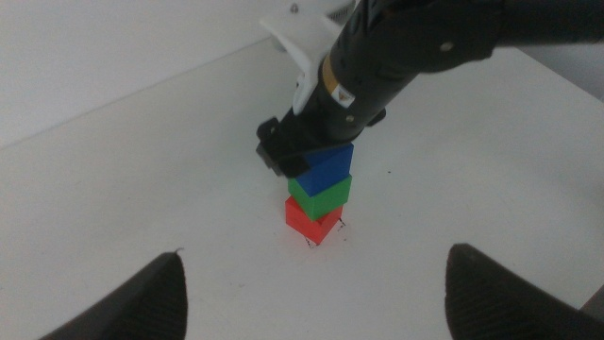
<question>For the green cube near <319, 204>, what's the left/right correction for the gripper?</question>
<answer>1.5 centimeters right</answer>
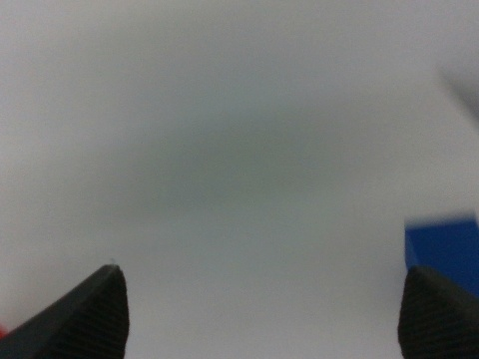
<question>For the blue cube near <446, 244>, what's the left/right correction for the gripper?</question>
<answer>13.2 centimeters right</answer>
